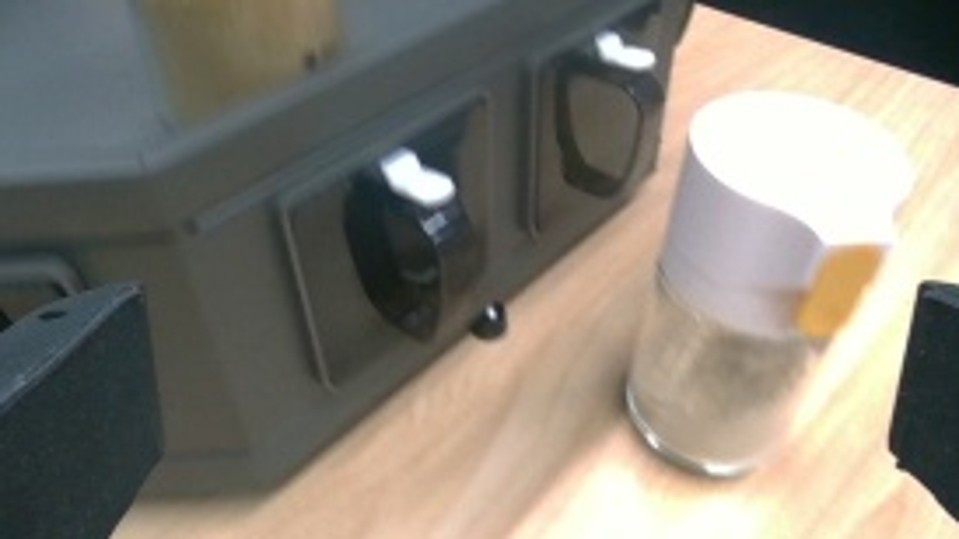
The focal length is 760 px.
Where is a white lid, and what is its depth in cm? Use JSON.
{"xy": [740, 215], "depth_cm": 18.9}
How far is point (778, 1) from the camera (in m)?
1.069
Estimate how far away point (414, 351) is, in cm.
27.0
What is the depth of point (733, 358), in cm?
22.6
